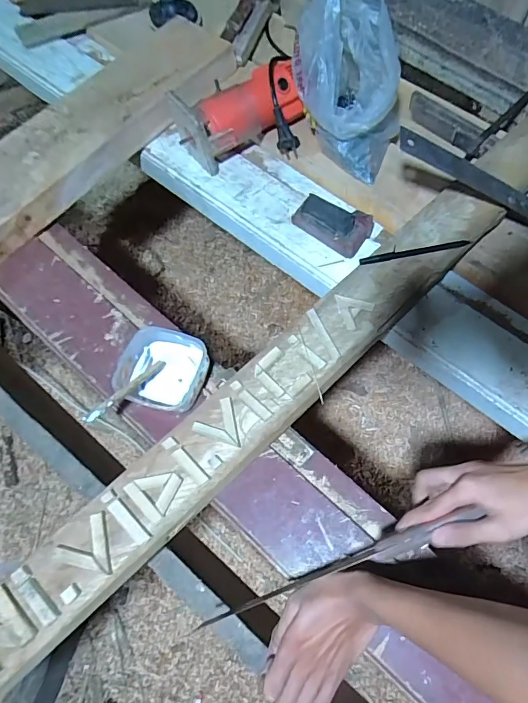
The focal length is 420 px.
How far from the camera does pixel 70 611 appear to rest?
1.458ft

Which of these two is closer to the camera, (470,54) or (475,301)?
(475,301)

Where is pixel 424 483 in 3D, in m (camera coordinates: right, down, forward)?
(0.170, 0.139, 0.397)

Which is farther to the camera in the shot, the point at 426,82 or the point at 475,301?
the point at 426,82

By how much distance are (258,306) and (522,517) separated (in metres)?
0.826

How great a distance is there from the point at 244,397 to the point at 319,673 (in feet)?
0.952

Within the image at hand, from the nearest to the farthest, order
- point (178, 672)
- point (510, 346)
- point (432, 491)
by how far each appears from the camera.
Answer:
point (432, 491) → point (510, 346) → point (178, 672)

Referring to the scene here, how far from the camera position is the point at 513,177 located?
0.558 m

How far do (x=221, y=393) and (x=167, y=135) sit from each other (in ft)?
1.539

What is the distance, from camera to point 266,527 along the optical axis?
1.520ft

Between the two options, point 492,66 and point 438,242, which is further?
point 492,66

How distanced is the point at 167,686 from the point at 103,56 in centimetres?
126.3

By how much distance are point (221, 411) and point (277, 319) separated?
564 millimetres

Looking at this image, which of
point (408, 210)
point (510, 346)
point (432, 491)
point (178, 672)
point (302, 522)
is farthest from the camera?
point (178, 672)

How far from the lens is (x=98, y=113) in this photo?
28.96 inches

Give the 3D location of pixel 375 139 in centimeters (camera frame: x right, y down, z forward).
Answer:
(18.6, -32.3, 65.9)

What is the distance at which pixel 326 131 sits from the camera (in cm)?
64.7

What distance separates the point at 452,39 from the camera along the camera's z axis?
0.769 m

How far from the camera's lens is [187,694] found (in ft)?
2.934

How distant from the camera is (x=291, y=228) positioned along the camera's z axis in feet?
2.102

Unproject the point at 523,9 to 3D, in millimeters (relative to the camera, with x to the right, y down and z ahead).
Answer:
(798, -1019, 1221)

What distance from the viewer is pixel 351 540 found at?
1.436 ft

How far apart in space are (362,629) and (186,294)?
955 mm
